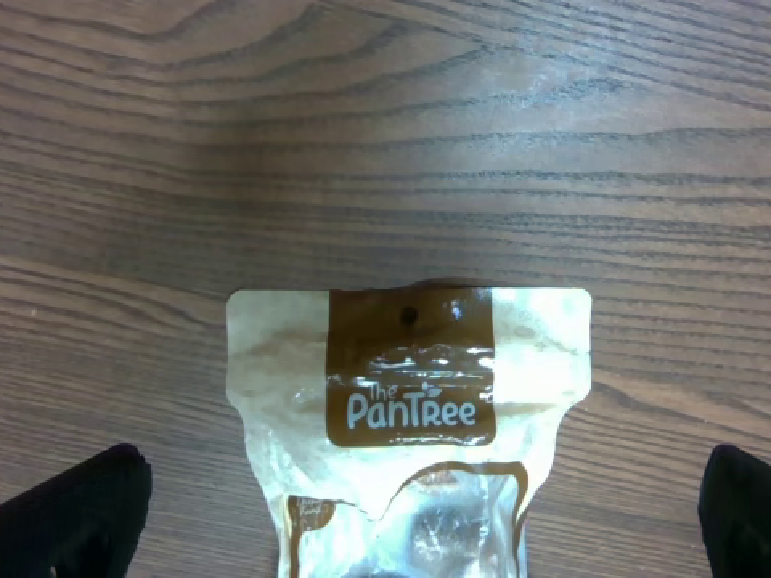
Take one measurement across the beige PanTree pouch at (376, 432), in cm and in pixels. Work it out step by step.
True span ~ 13.8 cm
Edges: (246, 432), (556, 432)
Span in pixels = 556 - 246 = 310 px
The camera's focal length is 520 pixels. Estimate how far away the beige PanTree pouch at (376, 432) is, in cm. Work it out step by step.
Distance = focal length * true span / span in pixels = 520 * 13.8 / 310 = 23.1 cm
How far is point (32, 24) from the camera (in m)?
0.19
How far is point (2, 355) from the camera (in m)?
0.23
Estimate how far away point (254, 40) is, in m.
0.19
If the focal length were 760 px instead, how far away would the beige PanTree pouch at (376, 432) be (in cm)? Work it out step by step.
Distance = focal length * true span / span in pixels = 760 * 13.8 / 310 = 33.8 cm
